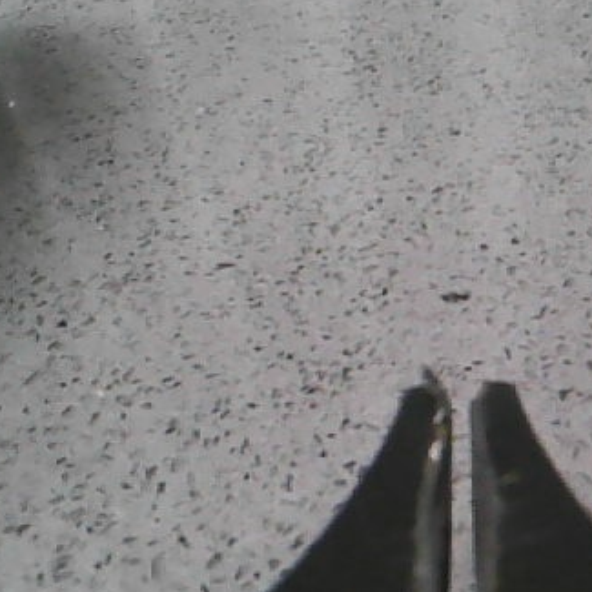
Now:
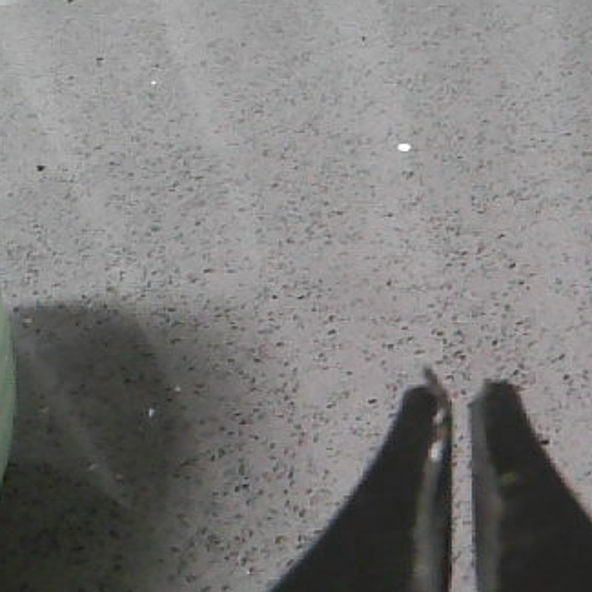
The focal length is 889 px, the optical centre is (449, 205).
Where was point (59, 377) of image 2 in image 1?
out of view
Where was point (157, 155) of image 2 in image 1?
out of view
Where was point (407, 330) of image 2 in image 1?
[311, 64]
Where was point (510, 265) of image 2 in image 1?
[434, 21]
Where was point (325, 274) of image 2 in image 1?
[227, 17]
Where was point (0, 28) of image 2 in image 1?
out of view
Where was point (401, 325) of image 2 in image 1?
[306, 60]
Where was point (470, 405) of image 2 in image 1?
on the gripper
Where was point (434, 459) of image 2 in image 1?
on the gripper
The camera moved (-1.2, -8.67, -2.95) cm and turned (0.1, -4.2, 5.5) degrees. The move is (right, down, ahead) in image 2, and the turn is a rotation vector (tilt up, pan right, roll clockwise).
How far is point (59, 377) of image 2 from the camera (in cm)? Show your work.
Match in image 1: out of view, so can't triangulate
Depth ≈ 32.7 cm
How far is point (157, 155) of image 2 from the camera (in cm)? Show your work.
Match in image 1: out of view, so can't triangulate
Depth ≈ 44.5 cm
